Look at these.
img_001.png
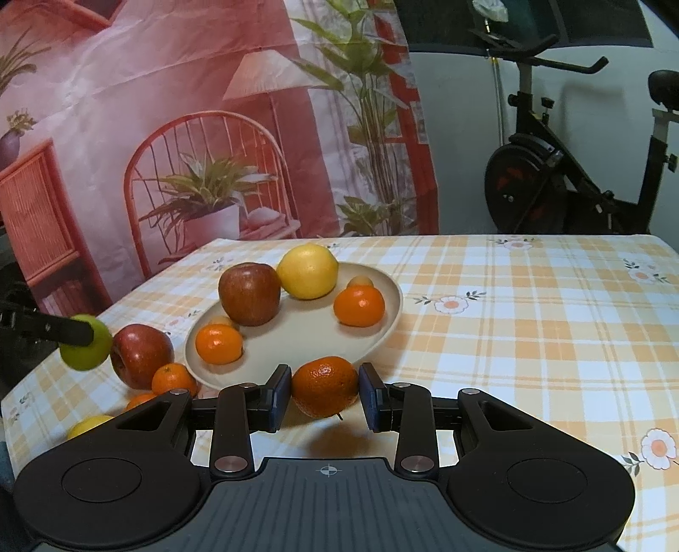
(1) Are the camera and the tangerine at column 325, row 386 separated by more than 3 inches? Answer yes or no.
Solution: Yes.
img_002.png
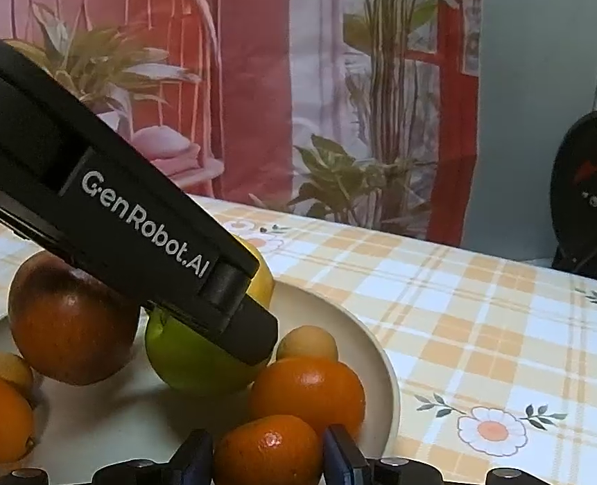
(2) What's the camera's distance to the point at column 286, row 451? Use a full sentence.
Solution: From the lens, the point at column 286, row 451 is about 5.0 inches away.
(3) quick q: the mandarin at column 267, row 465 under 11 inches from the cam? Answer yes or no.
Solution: Yes.
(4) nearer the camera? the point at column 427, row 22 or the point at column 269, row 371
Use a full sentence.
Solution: Of the point at column 269, row 371 and the point at column 427, row 22, the one nearer the lens is the point at column 269, row 371.
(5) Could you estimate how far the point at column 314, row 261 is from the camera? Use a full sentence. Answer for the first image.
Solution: The camera is separated from the point at column 314, row 261 by 12.0 inches.
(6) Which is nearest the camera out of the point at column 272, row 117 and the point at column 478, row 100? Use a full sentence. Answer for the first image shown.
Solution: Comparing the point at column 272, row 117 with the point at column 478, row 100, the nearer to the camera is the point at column 272, row 117.
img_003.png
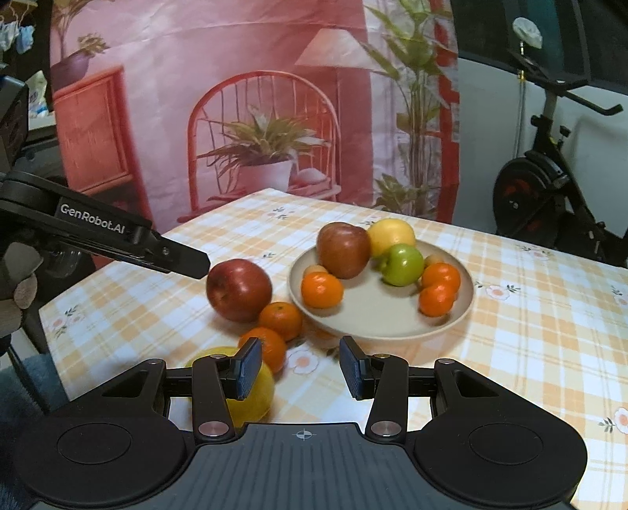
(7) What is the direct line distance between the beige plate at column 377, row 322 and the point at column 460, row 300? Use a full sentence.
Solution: A string stretched from the beige plate at column 377, row 322 to the point at column 460, row 300 would measure 3.6 inches.
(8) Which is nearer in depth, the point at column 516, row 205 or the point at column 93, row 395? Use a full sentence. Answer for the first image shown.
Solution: Between the point at column 516, row 205 and the point at column 93, row 395, the lens is nearest to the point at column 93, row 395.
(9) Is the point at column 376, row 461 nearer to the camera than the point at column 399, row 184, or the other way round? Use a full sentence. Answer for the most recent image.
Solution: In the depth comparison of the point at column 399, row 184 and the point at column 376, row 461, the closer one is the point at column 376, row 461.
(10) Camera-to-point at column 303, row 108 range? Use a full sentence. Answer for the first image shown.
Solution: The point at column 303, row 108 appears at a camera distance of 28.2 inches.
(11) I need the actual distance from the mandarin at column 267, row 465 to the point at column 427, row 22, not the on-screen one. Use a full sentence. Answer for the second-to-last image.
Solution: A string stretched from the mandarin at column 267, row 465 to the point at column 427, row 22 would measure 33.6 inches.
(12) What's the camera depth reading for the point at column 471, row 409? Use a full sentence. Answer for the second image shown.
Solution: The distance between the camera and the point at column 471, row 409 comes out to 8.3 inches.
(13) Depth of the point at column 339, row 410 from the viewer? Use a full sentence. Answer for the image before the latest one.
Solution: The distance from the camera to the point at column 339, row 410 is 6.7 inches.
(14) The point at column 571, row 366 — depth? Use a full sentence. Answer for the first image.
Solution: The image puts the point at column 571, row 366 at a depth of 6.5 inches.
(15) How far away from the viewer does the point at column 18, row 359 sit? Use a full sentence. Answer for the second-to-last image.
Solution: The point at column 18, row 359 sits 7.9 inches from the camera.
